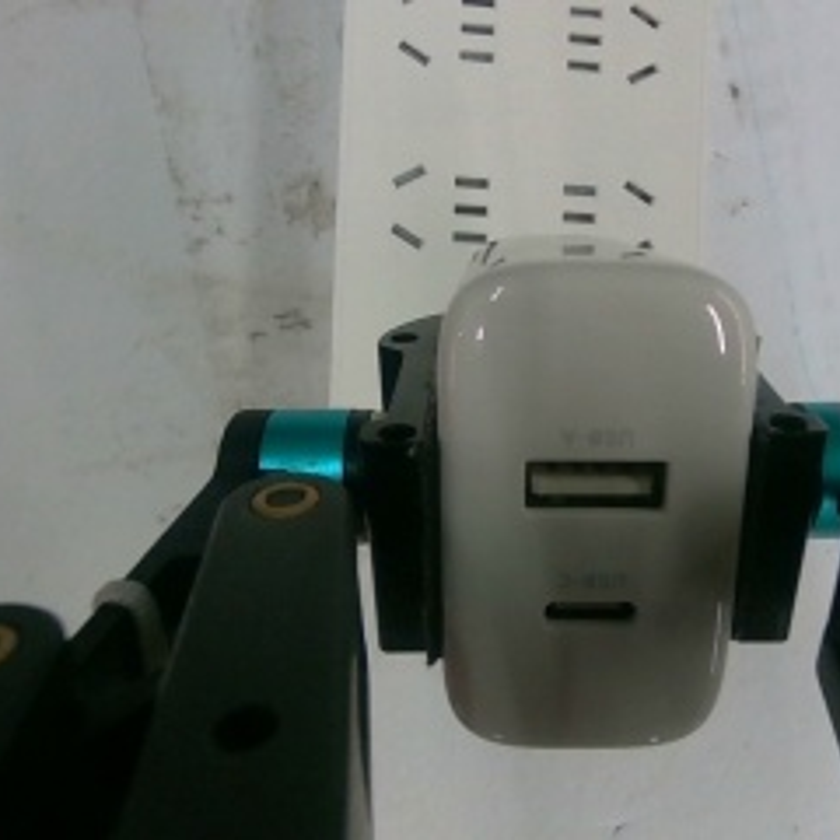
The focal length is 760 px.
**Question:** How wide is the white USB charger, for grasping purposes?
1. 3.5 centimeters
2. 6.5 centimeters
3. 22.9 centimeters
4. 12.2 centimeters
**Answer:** 1

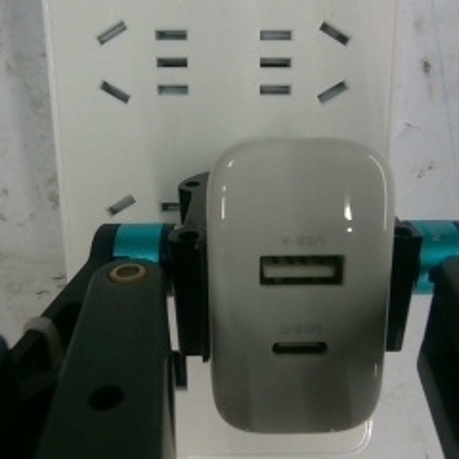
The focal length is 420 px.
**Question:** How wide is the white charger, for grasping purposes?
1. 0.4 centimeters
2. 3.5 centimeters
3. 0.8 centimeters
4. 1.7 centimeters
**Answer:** 2

